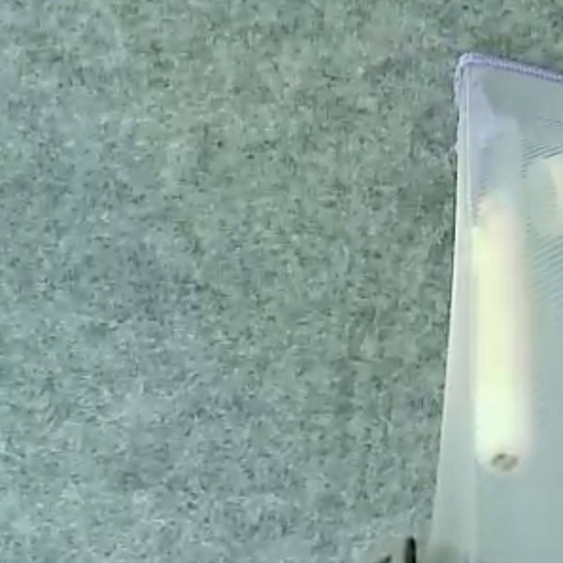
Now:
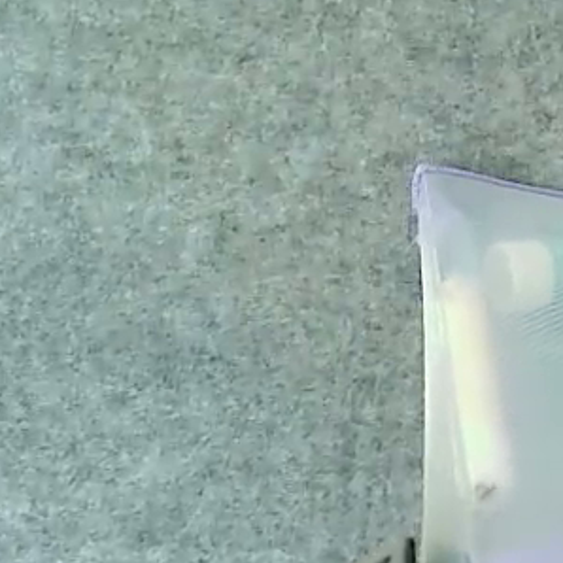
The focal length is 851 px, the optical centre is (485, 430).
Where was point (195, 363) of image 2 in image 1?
[179, 293]
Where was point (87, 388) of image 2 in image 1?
[63, 319]
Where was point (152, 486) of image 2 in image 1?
[135, 425]
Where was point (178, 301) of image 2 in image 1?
[159, 224]
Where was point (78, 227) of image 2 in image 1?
[47, 141]
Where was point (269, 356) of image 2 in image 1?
[259, 286]
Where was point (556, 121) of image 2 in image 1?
out of view
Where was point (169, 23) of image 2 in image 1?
out of view
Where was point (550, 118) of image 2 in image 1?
out of view
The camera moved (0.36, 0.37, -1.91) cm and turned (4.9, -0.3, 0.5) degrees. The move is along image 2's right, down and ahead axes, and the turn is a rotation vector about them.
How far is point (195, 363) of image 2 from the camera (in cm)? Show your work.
Same point in image 1: (179, 293)
Lens distortion: small
Without the rotation = (179, 293) rotated by (-4.9, 0.3, -0.5) degrees = (186, 370)
Disparity in x = 186 - 195 = -9 px, too small to triangulate
Depth by eye ~ 28.7 cm
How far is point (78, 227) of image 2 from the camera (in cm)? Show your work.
Same point in image 1: (47, 141)
Lens distortion: small
Without the rotation = (47, 141) rotated by (-4.9, 0.3, -0.5) degrees = (61, 224)
Disparity in x = 61 - 78 = -17 px
Pixels from centre = 61 - 485 = -424 px
Depth = (focal length * move right - pixels from centre * move ahead) / disparity = (851 * 0.36 - (-424) * (-1.91)) / (-17) = (306.36 - 809.84) / (-17) = -503.48 / (-17) = 29.6 cm
